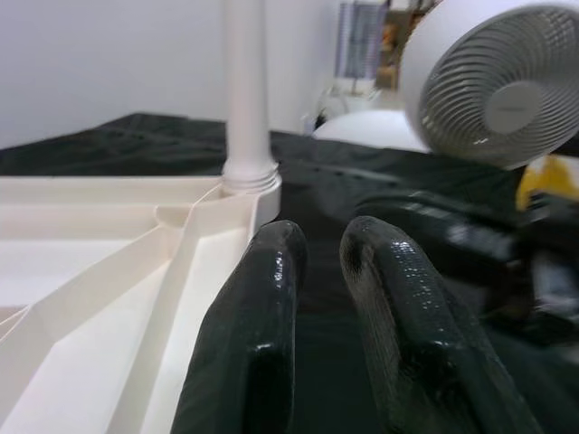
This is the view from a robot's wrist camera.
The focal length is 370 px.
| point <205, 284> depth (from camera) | 25.4 centimetres |
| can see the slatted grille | true |
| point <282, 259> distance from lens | 7.7 centimetres |
